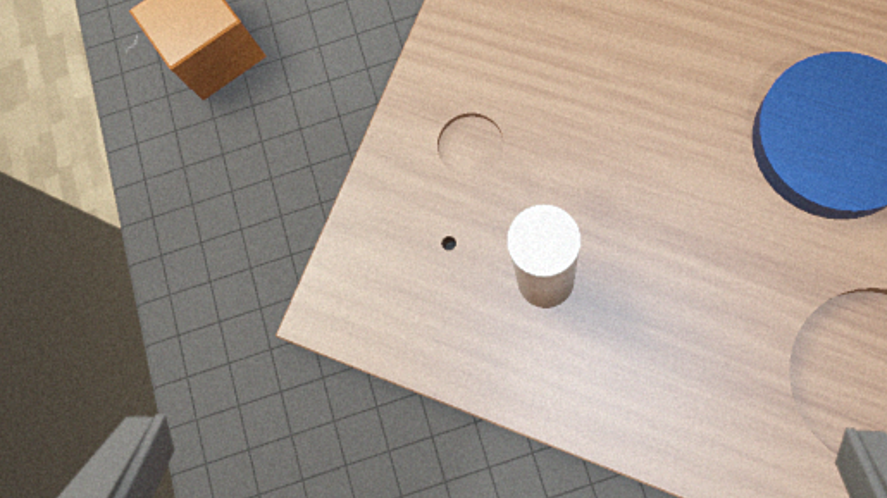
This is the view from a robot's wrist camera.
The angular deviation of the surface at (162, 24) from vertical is 90°.
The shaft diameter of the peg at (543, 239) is 17 mm.
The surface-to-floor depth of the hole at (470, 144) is 3 mm.
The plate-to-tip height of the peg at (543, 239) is 52 mm.
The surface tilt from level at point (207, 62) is 90°.
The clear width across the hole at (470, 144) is 21 mm.
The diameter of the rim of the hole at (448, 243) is 5 mm.
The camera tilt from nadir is 15°.
